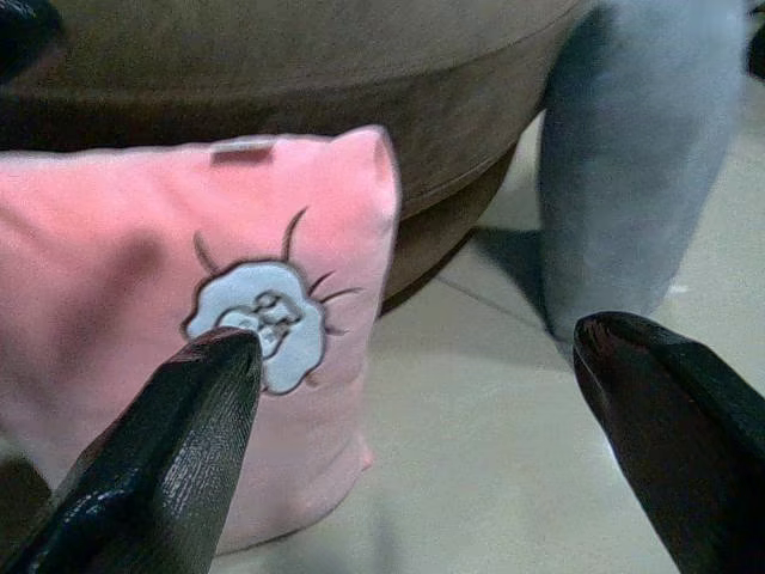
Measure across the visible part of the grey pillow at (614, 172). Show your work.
Physical size ≈ 16.1 cm
Edges: (539, 164), (713, 184)
Size in pixels = √((713 − 539)² + (184 − 164)²) = 175 px
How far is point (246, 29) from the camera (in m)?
0.26
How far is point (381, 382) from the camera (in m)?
0.54
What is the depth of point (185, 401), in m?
0.07
